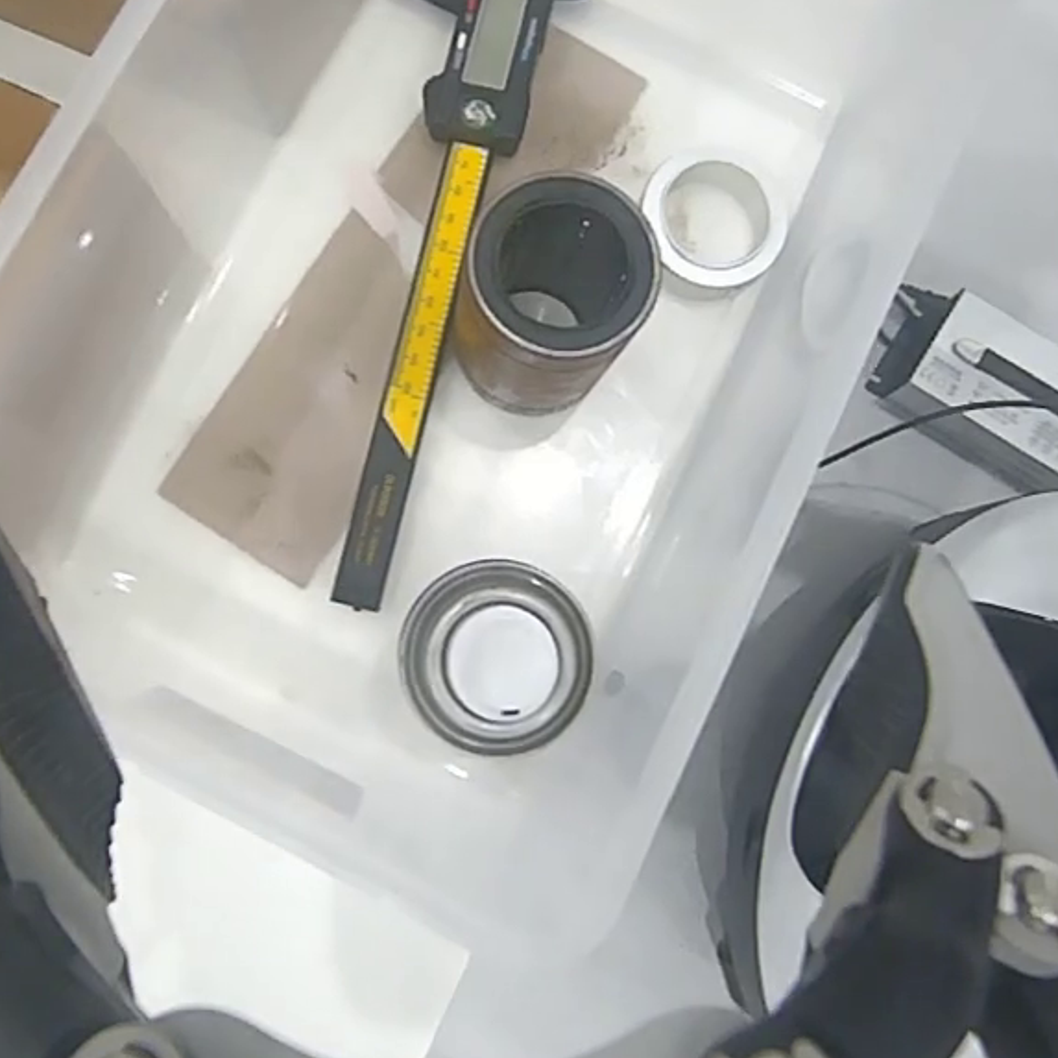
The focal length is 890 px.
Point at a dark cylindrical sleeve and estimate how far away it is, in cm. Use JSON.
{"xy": [558, 283], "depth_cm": 28.5}
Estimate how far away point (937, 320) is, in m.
0.993
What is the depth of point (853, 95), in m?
0.303
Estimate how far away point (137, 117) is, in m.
0.227
